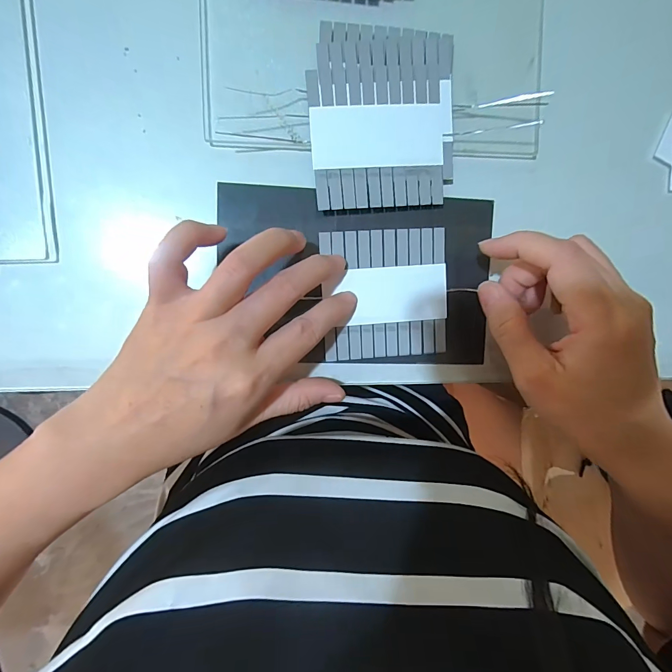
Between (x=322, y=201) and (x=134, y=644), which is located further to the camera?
(x=322, y=201)

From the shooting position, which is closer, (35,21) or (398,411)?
(35,21)

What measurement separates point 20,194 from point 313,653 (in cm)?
28.6

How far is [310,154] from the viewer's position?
8.50 inches

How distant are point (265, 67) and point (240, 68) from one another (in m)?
0.015

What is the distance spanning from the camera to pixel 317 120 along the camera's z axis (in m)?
0.214

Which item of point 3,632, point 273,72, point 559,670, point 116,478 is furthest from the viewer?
point 3,632

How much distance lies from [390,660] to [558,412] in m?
0.138

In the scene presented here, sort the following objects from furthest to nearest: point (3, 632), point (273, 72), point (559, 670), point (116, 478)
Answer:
1. point (3, 632)
2. point (273, 72)
3. point (116, 478)
4. point (559, 670)

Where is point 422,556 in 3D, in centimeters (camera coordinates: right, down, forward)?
(4.5, 11.3, 18.9)

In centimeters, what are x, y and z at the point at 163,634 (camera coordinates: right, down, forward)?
(-7.1, 12.3, 15.3)

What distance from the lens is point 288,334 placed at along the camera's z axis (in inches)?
7.57

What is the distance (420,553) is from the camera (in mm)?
191

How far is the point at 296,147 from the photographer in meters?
0.217

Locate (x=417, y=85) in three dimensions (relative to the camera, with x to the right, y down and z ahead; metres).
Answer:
(0.048, -0.148, 0.218)

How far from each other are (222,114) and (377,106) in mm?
90

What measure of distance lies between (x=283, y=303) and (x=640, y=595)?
1.068ft

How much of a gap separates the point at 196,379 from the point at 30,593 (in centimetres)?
36.0

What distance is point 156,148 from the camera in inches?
8.37

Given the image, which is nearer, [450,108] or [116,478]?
[116,478]

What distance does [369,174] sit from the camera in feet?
0.722

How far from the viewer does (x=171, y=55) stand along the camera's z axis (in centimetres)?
20.9

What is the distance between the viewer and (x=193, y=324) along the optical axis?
17.7cm
